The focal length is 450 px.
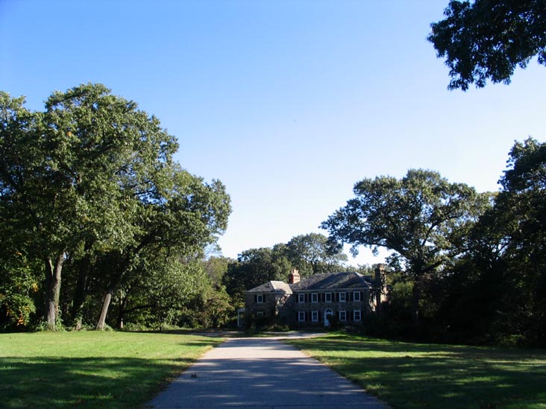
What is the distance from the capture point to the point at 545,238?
104ft

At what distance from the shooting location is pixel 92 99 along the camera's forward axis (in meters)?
31.5

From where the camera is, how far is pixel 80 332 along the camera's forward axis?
3161cm

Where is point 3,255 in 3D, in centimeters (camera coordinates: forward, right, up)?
(3497, -2097, -400)

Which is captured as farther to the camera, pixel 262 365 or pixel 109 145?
pixel 109 145

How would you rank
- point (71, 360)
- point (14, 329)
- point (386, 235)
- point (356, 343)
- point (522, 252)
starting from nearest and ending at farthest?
point (71, 360) < point (356, 343) < point (522, 252) < point (14, 329) < point (386, 235)

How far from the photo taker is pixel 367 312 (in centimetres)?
5472

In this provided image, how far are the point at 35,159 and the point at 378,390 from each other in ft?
85.1

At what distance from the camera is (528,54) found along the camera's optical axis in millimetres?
11148

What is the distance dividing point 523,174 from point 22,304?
4315cm

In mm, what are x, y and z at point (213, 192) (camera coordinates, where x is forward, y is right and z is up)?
(37875, -4996, 1005)

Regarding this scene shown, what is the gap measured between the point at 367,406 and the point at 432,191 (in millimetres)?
42800

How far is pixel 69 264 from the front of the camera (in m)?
43.1

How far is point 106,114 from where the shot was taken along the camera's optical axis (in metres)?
30.5

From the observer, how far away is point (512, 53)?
11.1 meters

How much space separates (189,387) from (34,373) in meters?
3.87

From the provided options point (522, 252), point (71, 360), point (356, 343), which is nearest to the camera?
point (71, 360)

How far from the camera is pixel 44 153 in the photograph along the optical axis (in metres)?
28.2

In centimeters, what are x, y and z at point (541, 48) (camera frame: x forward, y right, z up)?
(1103, 658, 384)

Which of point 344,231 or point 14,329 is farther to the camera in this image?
point 344,231

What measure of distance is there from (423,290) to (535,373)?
33.2m

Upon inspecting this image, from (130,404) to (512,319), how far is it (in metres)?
35.8
